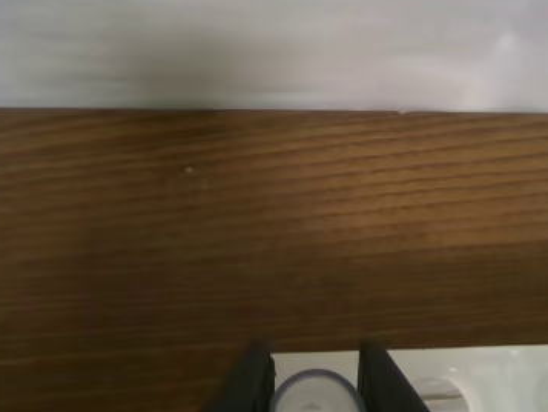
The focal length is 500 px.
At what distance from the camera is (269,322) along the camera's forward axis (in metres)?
0.215

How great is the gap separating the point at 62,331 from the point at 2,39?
12.8cm

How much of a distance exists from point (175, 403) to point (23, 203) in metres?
0.115

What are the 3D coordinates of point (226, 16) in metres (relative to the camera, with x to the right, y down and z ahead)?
(-0.020, -0.081, 0.211)

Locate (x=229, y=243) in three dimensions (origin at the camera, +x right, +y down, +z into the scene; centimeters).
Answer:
(-2.0, 1.7, 23.1)

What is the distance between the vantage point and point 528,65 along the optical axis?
241 mm

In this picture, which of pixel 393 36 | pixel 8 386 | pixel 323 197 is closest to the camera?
pixel 8 386

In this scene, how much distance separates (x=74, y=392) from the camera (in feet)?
0.658

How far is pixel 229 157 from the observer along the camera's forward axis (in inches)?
9.88

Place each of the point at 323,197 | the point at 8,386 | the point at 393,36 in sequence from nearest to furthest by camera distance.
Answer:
1. the point at 8,386
2. the point at 393,36
3. the point at 323,197

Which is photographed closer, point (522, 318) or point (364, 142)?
point (522, 318)

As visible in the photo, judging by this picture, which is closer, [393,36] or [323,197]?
[393,36]

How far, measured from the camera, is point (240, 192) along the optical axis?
243 millimetres

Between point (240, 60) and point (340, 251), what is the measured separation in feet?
0.332

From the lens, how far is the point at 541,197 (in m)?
0.249

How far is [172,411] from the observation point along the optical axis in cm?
19.9

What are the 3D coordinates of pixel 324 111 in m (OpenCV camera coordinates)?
(0.028, -0.051, 0.266)

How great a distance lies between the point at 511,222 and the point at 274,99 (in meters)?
0.137

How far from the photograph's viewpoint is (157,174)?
9.63 inches

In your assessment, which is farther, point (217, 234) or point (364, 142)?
point (364, 142)

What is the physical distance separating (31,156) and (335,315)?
0.534 ft

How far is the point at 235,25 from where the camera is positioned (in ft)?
0.710

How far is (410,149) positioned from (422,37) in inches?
2.34
